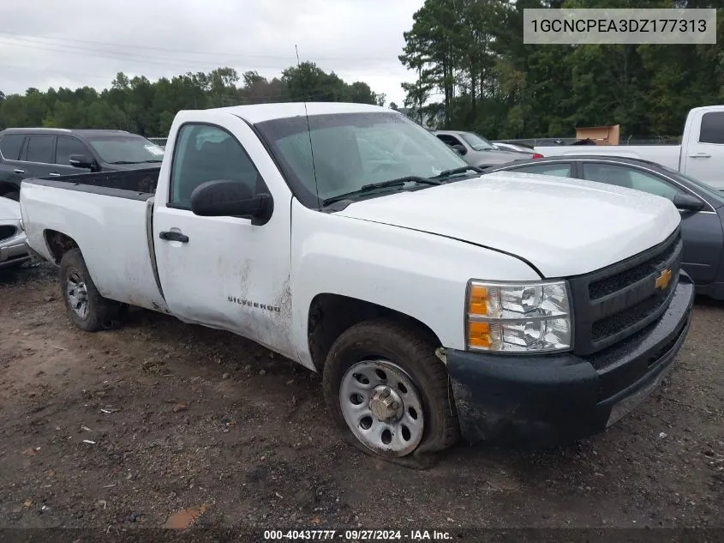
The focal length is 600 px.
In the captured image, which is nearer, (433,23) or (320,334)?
(320,334)

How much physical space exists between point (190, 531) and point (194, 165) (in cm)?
227

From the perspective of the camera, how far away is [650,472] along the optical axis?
304 cm

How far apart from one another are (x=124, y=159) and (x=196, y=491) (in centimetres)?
835

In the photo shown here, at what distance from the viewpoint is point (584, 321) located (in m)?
2.51

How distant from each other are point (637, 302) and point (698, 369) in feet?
5.97

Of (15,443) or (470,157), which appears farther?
(470,157)

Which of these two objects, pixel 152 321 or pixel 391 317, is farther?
pixel 152 321

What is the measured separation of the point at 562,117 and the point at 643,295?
4104cm

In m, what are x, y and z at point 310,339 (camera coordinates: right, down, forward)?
(-0.29, 0.38, 3.33)

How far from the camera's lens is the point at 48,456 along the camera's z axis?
3439 millimetres

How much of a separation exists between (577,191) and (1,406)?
13.2 ft

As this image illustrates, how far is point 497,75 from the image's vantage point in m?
47.9

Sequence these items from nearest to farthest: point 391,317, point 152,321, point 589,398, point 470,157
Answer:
point 589,398, point 391,317, point 152,321, point 470,157

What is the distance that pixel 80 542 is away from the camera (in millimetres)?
2727

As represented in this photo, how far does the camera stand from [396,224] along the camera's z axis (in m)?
2.85

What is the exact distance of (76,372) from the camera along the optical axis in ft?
15.0

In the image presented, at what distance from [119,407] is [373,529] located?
6.95ft

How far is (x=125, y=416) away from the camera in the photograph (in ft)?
12.7

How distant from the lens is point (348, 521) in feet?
9.13

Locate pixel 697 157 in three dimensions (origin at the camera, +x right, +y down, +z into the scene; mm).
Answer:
(4920, -1669, 8773)

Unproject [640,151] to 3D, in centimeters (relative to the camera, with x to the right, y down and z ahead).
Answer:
(420, -181, 904)

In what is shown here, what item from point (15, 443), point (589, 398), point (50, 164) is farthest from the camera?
point (50, 164)
